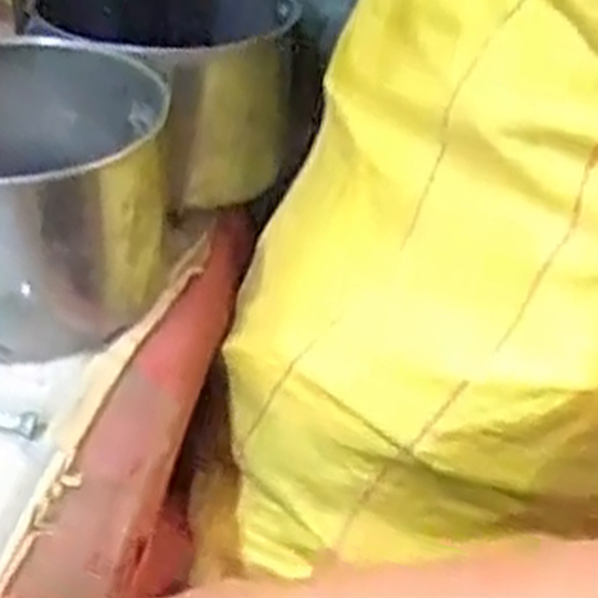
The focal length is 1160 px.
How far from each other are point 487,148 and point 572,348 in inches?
3.56

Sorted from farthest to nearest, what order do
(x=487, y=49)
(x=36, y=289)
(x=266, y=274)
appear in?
1. (x=266, y=274)
2. (x=36, y=289)
3. (x=487, y=49)

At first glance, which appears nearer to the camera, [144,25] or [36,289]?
[36,289]

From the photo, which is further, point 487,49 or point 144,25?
point 144,25

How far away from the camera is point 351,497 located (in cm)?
52.9

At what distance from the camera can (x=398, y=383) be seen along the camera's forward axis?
0.501 meters

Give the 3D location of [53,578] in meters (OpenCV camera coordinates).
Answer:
(-0.088, 0.100, 0.411)

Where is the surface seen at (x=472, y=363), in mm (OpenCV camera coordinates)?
(74, 27, 494)

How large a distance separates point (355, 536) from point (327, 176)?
0.167 meters

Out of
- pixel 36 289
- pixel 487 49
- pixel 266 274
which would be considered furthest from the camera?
pixel 266 274

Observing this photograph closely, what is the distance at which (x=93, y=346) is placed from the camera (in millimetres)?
512

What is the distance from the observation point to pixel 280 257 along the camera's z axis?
21.68 inches

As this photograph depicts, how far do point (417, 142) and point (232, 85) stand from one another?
105mm

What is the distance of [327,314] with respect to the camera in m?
0.524

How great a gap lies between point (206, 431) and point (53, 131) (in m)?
0.160

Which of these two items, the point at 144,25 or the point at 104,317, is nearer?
the point at 104,317

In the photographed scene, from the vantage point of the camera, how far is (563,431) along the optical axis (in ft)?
1.635

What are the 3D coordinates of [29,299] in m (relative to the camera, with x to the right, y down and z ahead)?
(-0.116, 0.000, 0.500)

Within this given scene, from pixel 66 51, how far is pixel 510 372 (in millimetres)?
242

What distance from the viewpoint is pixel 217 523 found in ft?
1.816

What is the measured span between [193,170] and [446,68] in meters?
0.160

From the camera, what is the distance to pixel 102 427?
464 millimetres

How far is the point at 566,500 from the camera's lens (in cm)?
52.5
